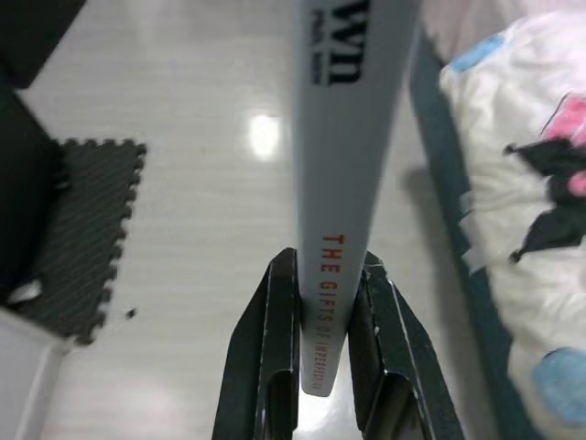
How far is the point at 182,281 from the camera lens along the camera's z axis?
2.748 feet

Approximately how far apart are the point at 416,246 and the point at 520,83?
0.442 metres

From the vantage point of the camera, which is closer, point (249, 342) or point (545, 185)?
point (249, 342)

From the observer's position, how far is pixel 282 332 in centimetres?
7.0

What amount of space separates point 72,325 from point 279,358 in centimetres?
89.7

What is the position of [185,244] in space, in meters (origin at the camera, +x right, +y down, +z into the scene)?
(-0.259, 0.060, 0.889)

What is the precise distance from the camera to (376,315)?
0.073m

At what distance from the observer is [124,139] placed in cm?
108.0

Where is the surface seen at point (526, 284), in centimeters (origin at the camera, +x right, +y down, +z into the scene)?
(31.2, 8.9, 50.6)

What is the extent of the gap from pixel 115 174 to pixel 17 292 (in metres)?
0.360

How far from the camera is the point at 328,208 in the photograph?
0.060m

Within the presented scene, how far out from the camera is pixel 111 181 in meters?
0.997

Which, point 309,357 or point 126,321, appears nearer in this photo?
point 309,357

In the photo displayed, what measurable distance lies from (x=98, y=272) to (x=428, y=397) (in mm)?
936

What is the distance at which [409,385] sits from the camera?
0.063m

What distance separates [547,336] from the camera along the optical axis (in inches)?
18.39

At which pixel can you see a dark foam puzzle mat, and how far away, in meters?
(88, 221), 0.928 meters

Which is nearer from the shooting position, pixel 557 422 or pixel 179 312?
pixel 557 422
